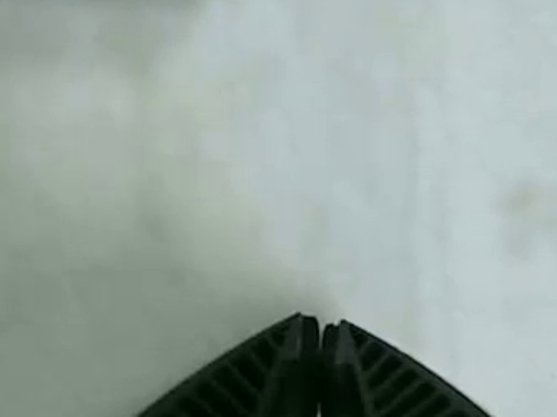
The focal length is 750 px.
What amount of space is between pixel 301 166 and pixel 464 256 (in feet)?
0.132

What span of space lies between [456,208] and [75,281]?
7.9 cm

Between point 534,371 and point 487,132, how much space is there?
0.055m

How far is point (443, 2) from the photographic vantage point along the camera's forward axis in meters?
0.152

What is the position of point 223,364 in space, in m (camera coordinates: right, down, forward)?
(-0.008, 0.024, 0.114)

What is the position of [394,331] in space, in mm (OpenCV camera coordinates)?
(25, 26, 157)

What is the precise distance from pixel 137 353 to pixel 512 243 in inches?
3.25

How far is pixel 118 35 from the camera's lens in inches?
5.83

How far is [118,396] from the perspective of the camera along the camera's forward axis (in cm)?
15.5

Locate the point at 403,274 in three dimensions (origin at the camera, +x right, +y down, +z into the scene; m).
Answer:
(0.026, 0.014, 0.156)

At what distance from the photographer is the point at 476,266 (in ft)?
0.521

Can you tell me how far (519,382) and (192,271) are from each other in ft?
0.251

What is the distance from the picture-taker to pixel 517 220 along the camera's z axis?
15.9 cm

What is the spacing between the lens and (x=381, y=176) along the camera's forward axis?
0.154 metres

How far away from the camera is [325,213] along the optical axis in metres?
0.154

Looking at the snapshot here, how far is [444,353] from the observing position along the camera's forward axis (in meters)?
0.159

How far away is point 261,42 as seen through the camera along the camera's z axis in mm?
150

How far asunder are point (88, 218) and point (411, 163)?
0.214ft
